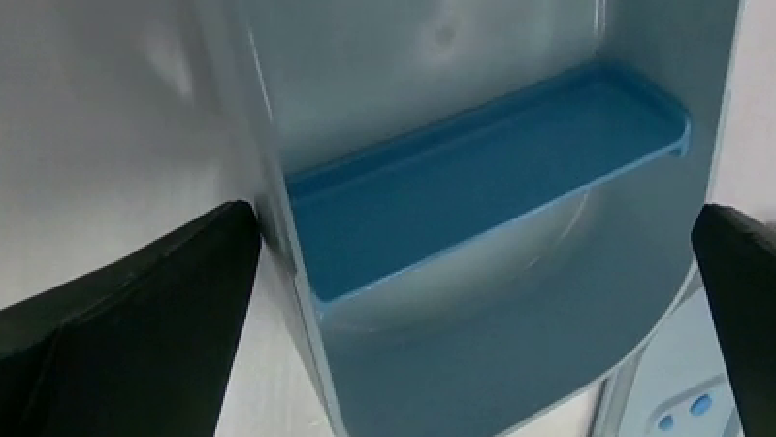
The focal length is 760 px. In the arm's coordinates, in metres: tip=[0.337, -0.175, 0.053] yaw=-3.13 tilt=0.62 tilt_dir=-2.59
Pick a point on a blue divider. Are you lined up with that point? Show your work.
Blue divider: pixel (402, 202)
Spot straight below the gripper: (403, 139)
Offset right in the image ≈ -0.006 m
Offset up in the image ≈ -0.007 m
Image right, in the arm's axes = (cos(yaw), sin(yaw)) = (cos(-3.13), sin(-3.13)) = (-1.000, -0.012)
Image up, in the arm's axes = (-sin(yaw), cos(yaw)) = (0.012, -1.000)
Move = offset right × image right + offset up × image up = -0.006 × (-1.000, -0.012) + (-0.007) × (0.012, -1.000) = (0.006, 0.007) m
Goal = tip + move = (0.337, -0.175) + (0.006, 0.007) = (0.343, -0.168) m
Distance to move = √(0.006² + 0.007²) = 0.009 m
Lined up (within 0.02 m)? 0.009 < 0.02, so yes
